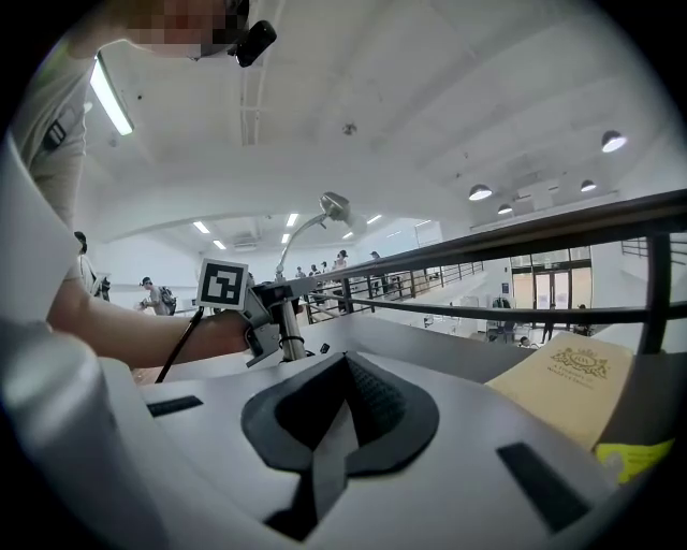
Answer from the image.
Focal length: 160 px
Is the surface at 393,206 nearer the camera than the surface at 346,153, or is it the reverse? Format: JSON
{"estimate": "surface at 346,153"}
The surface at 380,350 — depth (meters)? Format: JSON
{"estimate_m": 0.44}
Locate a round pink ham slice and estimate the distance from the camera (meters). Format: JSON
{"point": null, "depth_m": null}
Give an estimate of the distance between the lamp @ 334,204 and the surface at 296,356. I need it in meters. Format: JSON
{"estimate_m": 0.32}
